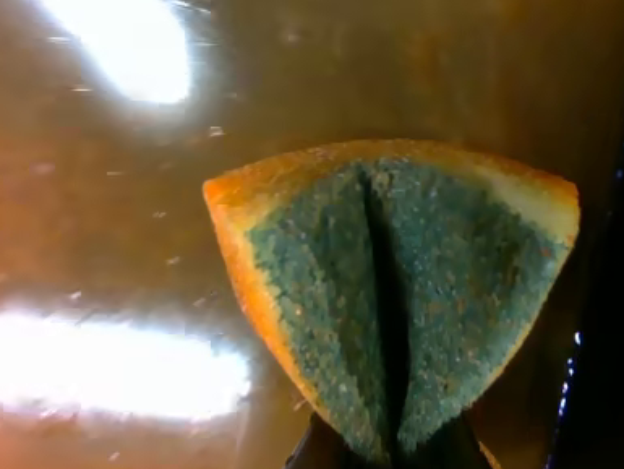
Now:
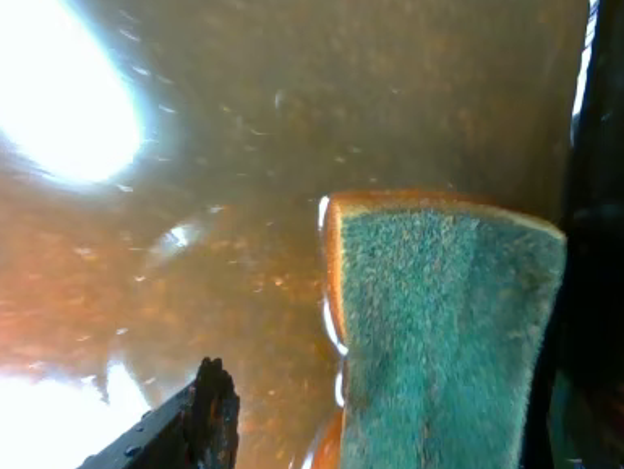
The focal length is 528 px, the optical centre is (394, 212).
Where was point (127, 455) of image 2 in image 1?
on the gripper
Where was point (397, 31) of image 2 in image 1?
out of view
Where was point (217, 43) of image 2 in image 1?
out of view
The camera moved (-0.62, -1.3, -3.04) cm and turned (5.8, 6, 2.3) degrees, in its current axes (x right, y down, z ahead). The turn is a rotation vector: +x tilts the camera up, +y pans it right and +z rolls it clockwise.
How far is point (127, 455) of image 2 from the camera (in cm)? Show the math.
Same point in image 1: it moves with the camera, so can't triangulate
Estimated depth ≈ 6.4 cm
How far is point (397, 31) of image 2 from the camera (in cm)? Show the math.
Same point in image 1: out of view, so can't triangulate
Estimated depth ≈ 13.3 cm
